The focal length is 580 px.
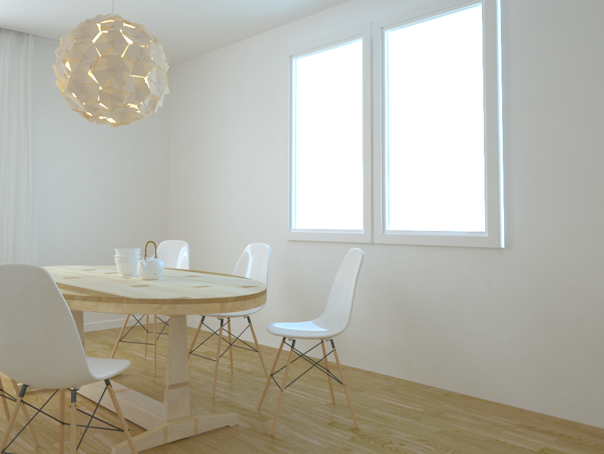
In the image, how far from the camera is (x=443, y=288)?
12.1 ft

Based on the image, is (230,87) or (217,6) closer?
(217,6)

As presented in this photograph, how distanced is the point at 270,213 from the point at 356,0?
1855mm

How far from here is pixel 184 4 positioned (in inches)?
170

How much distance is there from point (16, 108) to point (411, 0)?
348 cm

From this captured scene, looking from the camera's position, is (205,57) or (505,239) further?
(205,57)

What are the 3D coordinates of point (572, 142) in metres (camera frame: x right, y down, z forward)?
(1.46, -0.46, 3.10)

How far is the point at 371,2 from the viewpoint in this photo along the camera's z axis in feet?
13.5

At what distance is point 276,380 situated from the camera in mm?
3899

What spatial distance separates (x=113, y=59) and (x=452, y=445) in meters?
2.56

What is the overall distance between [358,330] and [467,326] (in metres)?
0.89

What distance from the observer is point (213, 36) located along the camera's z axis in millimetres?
5084

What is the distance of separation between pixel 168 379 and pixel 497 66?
2.53 meters

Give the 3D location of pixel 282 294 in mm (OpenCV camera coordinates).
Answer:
(-162, 550, 4818)

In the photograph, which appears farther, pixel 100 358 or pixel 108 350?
pixel 108 350

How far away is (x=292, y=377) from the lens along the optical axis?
13.0 feet

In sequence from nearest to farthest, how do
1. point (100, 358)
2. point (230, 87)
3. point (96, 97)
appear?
point (100, 358) → point (96, 97) → point (230, 87)

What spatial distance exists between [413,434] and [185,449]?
1106 millimetres

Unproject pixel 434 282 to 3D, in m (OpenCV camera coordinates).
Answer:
(0.85, 0.36, 3.75)

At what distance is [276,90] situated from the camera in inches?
191

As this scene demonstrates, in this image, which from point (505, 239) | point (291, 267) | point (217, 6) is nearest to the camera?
point (505, 239)

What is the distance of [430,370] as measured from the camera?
12.4 feet

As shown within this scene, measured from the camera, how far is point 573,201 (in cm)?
311
